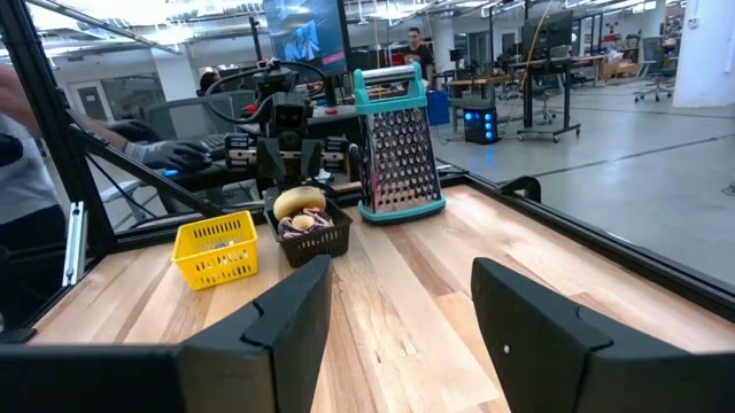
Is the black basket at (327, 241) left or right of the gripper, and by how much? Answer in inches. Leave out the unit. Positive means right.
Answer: -2.7
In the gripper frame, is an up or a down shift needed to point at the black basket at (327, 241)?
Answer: down
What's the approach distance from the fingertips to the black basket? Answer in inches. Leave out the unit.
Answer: 15.4
